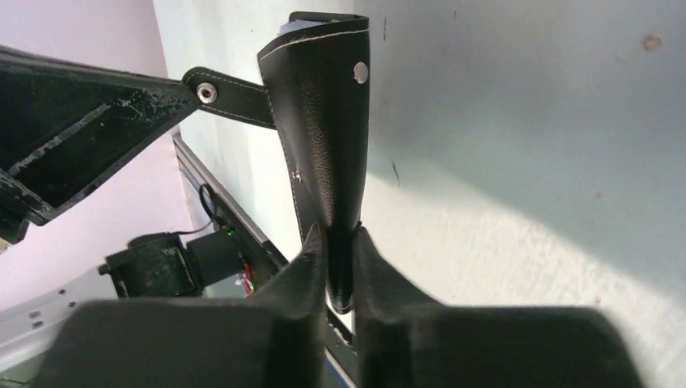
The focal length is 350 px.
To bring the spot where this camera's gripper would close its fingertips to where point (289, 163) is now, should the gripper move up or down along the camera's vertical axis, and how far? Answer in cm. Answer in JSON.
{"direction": "up", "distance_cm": 2.8}

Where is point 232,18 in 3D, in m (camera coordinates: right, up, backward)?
(-0.098, 0.152, -0.299)

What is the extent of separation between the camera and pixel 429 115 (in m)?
0.162

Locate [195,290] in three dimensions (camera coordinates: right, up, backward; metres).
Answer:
(-0.180, -0.115, -0.414)

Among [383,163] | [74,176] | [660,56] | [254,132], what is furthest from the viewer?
[254,132]

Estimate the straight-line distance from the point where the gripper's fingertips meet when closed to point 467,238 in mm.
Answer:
62

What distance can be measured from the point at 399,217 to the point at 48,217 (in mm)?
168

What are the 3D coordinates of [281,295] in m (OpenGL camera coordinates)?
(-0.014, -0.023, -0.078)

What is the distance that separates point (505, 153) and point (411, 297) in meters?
0.088

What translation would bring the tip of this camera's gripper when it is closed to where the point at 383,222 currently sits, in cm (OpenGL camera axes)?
(2.5, -0.1, -6.6)

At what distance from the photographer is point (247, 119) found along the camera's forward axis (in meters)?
0.181

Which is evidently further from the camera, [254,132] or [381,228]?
[254,132]

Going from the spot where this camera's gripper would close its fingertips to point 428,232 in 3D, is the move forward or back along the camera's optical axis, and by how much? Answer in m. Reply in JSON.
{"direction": "forward", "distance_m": 0.037}

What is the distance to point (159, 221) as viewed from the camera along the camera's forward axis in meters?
0.714

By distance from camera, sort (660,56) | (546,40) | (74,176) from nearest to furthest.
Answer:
1. (660,56)
2. (546,40)
3. (74,176)

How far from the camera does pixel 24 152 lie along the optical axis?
142mm

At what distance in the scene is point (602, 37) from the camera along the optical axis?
0.335 ft

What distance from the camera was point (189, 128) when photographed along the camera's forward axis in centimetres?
54.2

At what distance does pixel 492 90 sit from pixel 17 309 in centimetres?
45.0

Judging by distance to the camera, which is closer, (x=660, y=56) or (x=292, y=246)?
(x=660, y=56)

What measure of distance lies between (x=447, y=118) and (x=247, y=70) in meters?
0.215

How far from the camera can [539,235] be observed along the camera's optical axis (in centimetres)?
13.7

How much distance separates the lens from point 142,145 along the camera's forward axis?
0.166m

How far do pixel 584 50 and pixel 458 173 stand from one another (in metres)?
0.067

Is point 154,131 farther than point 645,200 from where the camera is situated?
Yes

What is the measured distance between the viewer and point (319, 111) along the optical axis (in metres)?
0.113
